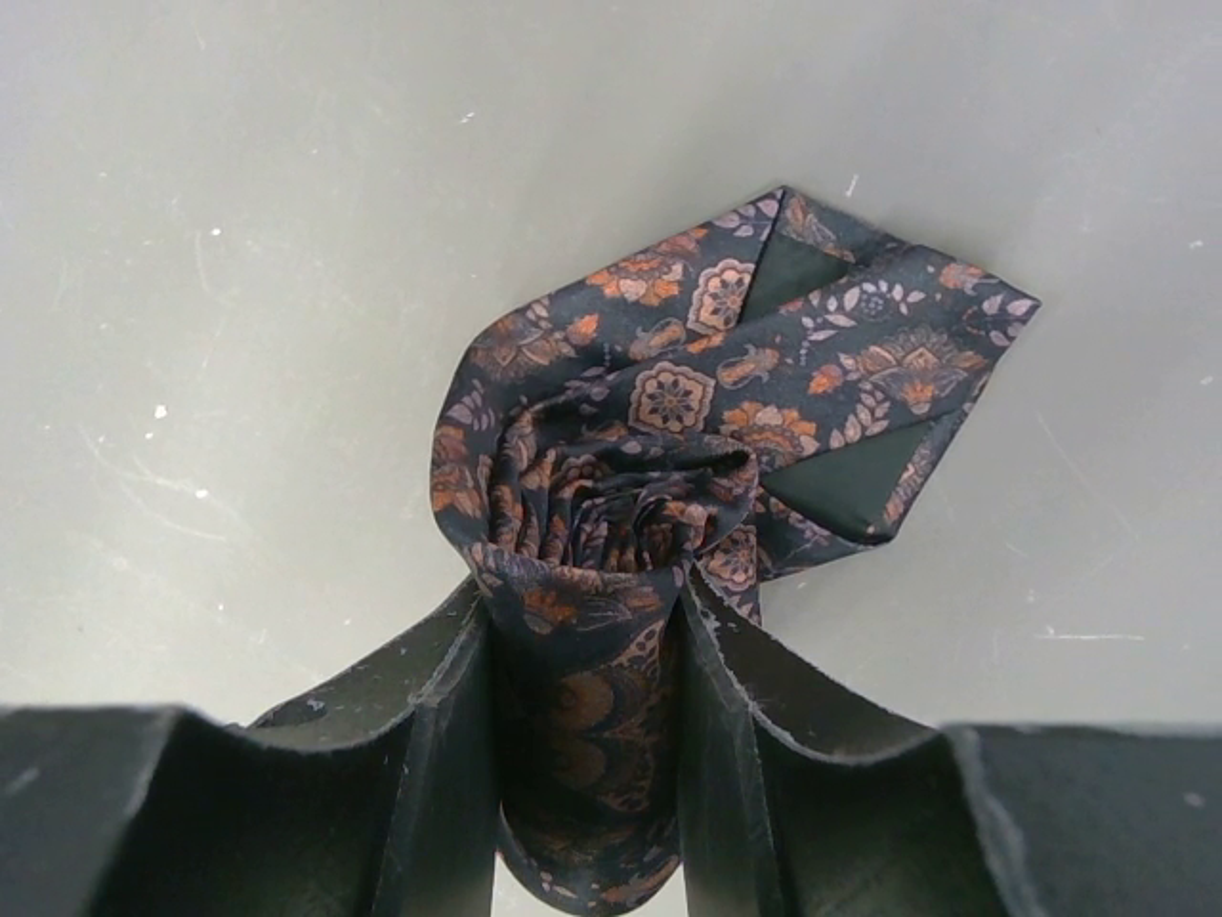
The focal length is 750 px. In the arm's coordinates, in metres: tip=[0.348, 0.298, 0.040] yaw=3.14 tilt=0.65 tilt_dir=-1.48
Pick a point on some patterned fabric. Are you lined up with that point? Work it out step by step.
Patterned fabric: pixel (617, 421)
Spot straight below the gripper: (592, 566)
Error right in the picture ≈ 0.004 m
Error up in the picture ≈ 0.027 m
Picture right, in the arm's axes = (cos(yaw), sin(yaw)) = (cos(3.14), sin(3.14)) = (-1.000, 0.002)
Picture up, in the arm's axes = (-sin(yaw), cos(yaw)) = (-0.002, -1.000)
Move = error right · picture right + error up · picture up = 0.004 · (-1.000, 0.002) + 0.027 · (-0.002, -1.000) = (-0.004, -0.027) m
New position = tip + move = (0.348, 0.298) + (-0.004, -0.027) = (0.344, 0.271) m
Length of the move = √((-0.004)² + (-0.027)²) = 0.027 m
Lined up (within 0.02 m)? 0.027 ≥ 0.02, so no
